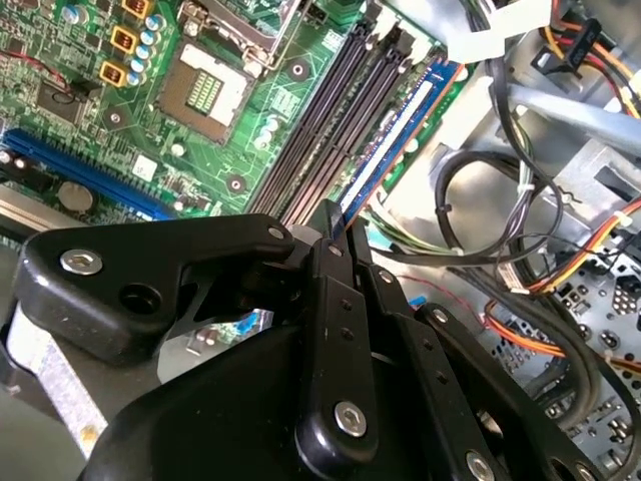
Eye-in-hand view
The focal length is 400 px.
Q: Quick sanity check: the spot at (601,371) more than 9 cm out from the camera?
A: Yep.
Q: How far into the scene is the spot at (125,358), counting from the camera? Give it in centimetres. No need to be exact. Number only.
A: 7
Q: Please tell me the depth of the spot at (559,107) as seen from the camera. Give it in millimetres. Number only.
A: 154
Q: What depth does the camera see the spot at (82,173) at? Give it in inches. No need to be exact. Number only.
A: 9
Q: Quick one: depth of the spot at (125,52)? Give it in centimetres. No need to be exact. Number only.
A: 20
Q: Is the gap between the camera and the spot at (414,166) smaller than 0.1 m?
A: Nope.
